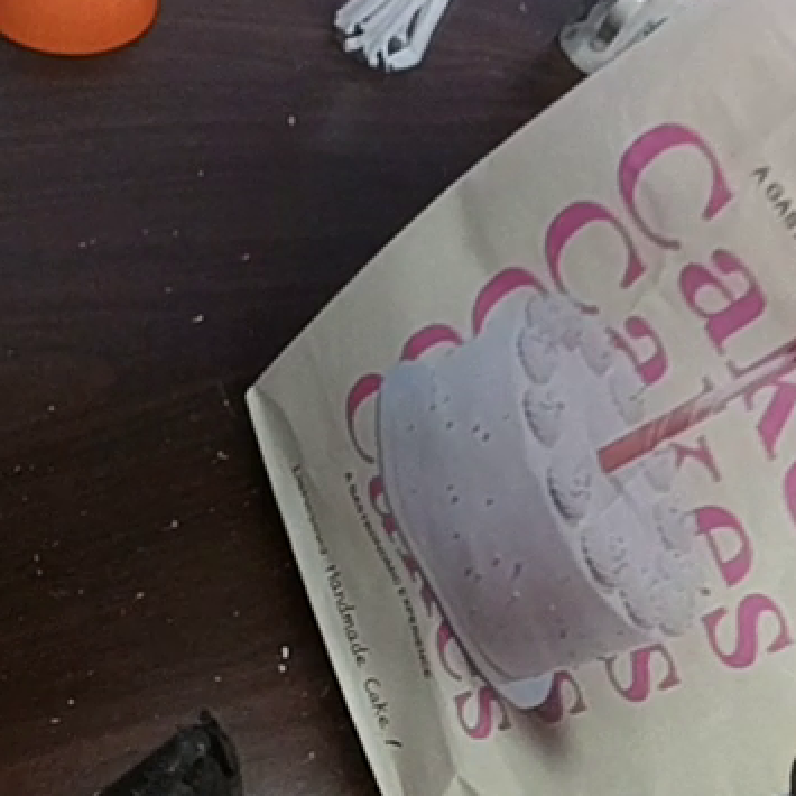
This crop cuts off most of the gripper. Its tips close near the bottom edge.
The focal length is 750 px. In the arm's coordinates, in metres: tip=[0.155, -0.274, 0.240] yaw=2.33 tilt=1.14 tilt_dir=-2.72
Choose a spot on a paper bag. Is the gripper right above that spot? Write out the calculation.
Paper bag: at (664, 467)
Going straight down, the gripper lands at: (190, 788)
Offset right in the picture ≈ 0.062 m
Offset up in the picture ≈ 0.078 m
Picture right, in the arm's axes = (cos(yaw), sin(yaw)) = (cos(2.33), sin(2.33)) = (-0.688, 0.725)
Picture up, in the arm's axes = (-sin(yaw), cos(yaw)) = (-0.725, -0.688)
Move = offset right * picture right + offset up * picture up = 0.062 * (-0.688, 0.725) + 0.078 * (-0.725, -0.688) = (-0.099, -0.009) m
New position = tip + move = (0.155, -0.274) + (-0.099, -0.009) = (0.056, -0.283) m
Length of the move = sqrt((-0.099)^2 + (-0.009)^2) = 0.099 m
Lined up (within 0.02 m)? 0.099 >= 0.02, so no
